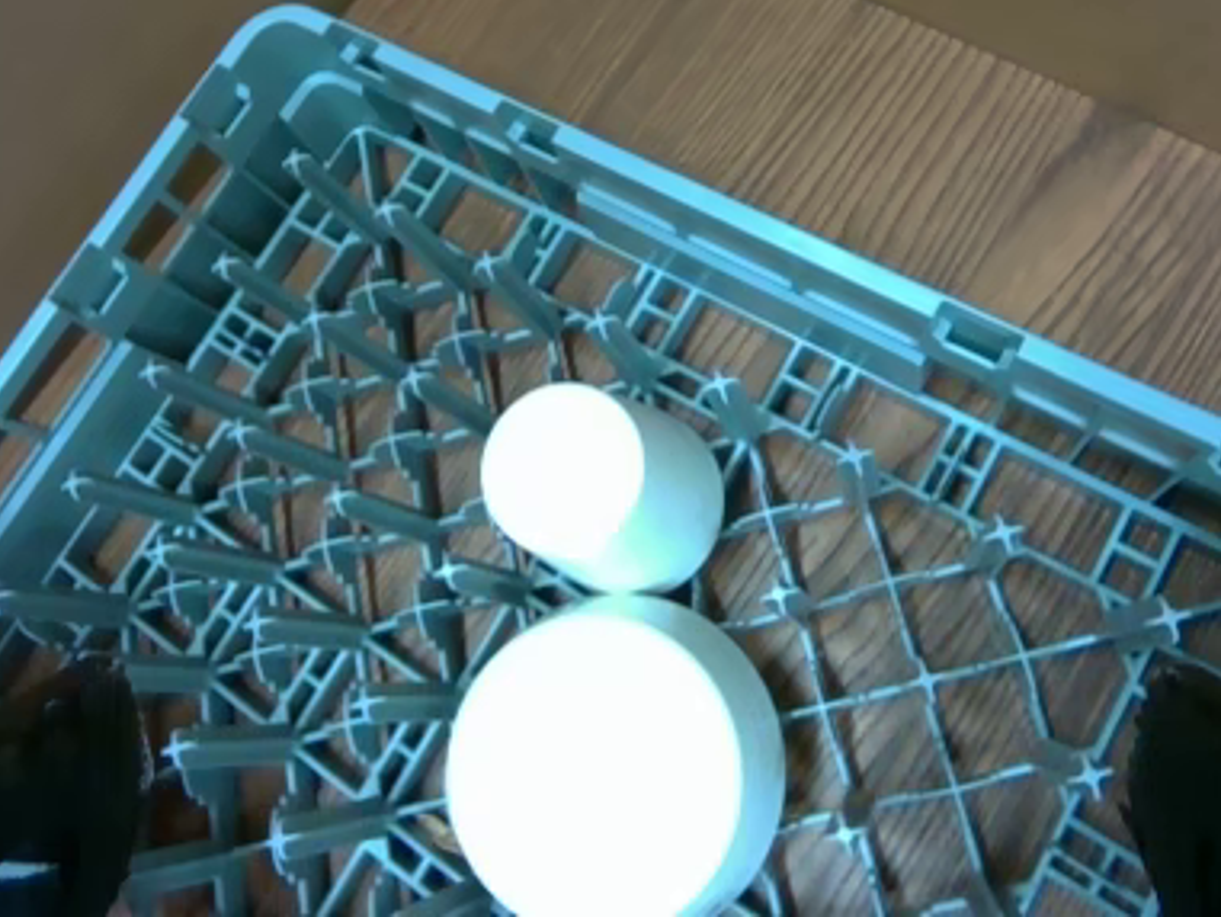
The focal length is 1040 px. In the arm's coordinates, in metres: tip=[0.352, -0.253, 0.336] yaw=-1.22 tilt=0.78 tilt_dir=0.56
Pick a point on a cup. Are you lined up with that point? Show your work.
Cup: at (604, 476)
Where the gripper would land if lowered straight down: (810, 700)
Error right in the image ≈ -0.060 m
Error up in the image ≈ 0.070 m
Image right, in the arm's axes = (cos(yaw), sin(yaw)) = (cos(-1.22), sin(-1.22)) = (0.344, -0.939)
Image up, in the arm's axes = (-sin(yaw), cos(yaw)) = (0.939, 0.344)
Move = error right × image right + error up × image up = -0.060 × (0.344, -0.939) + 0.070 × (0.939, 0.344) = (0.045, 0.080) m
Target = tip + move = (0.352, -0.253) + (0.045, 0.080) = (0.397, -0.173) m
Distance to move = √(0.045² + 0.080²) = 0.092 m
Lined up (within 0.02 m)? 0.092 ≥ 0.02, so no
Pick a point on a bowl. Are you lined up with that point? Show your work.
Bowl: at (616, 758)
Where the gripper would land if lowered straight down: (810, 700)
Error right in the image ≈ -0.060 m
Error up in the image ≈ -0.018 m
Image right, in the arm's axes = (cos(yaw), sin(yaw)) = (cos(-1.22), sin(-1.22)) = (0.344, -0.939)
Image up, in the arm's axes = (-sin(yaw), cos(yaw)) = (0.939, 0.344)
Move = error right × image right + error up × image up = -0.060 × (0.344, -0.939) + (-0.018) × (0.939, 0.344) = (-0.038, 0.050) m
Target = tip + move = (0.352, -0.253) + (-0.038, 0.050) = (0.314, -0.203) m
Distance to move = √((-0.038)² + 0.050²) = 0.063 m
Lined up (within 0.02 m)? 0.063 ≥ 0.02, so no
